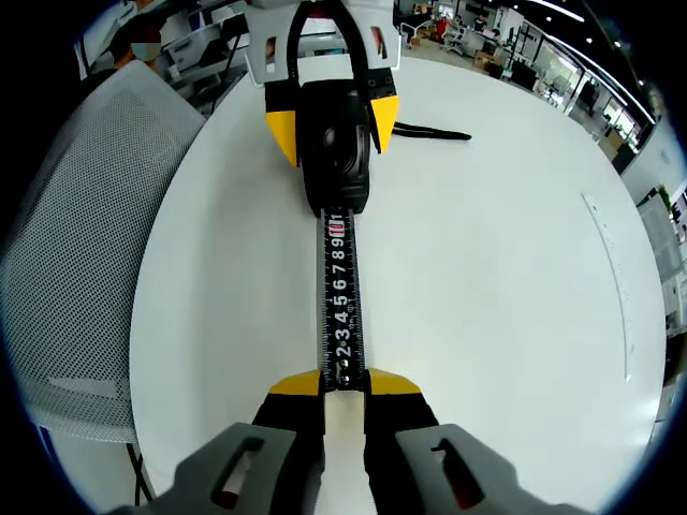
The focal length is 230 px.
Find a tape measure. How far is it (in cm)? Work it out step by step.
Location: (341, 315)
Edge pixels: (322, 299), (358, 299)
Apparent size = 358 − 322 = 36 px
True size ≈ 2.1 cm
Depth = focal length × true size / apparent size = 230 × 2.1 / 36 = 13.4 cm
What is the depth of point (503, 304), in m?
0.136
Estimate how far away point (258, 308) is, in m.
0.140
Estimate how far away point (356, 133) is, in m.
0.114
